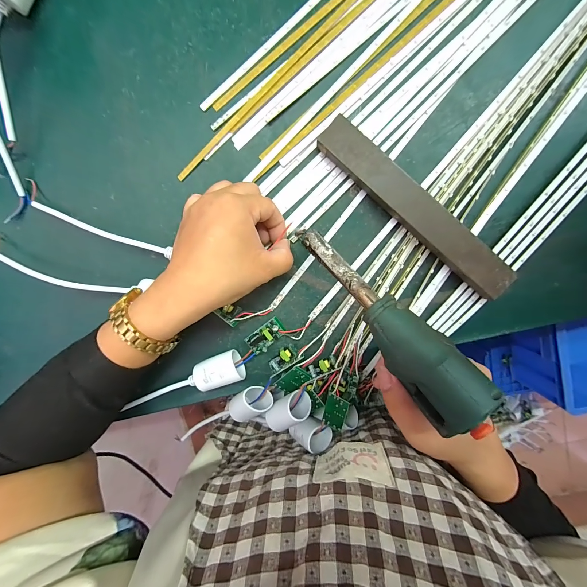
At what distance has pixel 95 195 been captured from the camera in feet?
0.836

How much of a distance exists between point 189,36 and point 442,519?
1.399 ft

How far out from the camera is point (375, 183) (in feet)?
0.738

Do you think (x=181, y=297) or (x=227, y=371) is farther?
(x=227, y=371)

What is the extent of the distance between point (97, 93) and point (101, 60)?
0.028 metres

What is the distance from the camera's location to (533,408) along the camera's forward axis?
0.926 meters

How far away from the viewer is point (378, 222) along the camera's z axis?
0.247 meters

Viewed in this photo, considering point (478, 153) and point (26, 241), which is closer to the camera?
point (478, 153)

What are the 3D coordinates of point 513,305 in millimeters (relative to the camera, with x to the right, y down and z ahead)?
(208, 11, 251)

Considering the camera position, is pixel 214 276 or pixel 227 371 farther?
pixel 227 371

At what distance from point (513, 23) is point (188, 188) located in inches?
12.20

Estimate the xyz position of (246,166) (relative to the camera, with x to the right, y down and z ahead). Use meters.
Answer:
(-0.044, -0.117, 0.246)

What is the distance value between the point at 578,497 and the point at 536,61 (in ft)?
5.474

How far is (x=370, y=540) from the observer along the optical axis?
0.541ft

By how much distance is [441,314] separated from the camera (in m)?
0.250

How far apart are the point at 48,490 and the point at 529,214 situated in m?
0.458

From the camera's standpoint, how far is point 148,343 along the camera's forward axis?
192 mm

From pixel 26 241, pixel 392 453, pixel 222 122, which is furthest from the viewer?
pixel 26 241

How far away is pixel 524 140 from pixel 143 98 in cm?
34.1

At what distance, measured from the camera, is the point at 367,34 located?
0.226 metres

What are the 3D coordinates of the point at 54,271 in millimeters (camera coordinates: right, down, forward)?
(-232, -21, 258)

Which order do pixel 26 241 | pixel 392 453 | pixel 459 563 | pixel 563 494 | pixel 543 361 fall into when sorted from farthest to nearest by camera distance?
pixel 563 494 > pixel 543 361 > pixel 26 241 > pixel 392 453 > pixel 459 563

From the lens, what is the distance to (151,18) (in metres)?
0.233
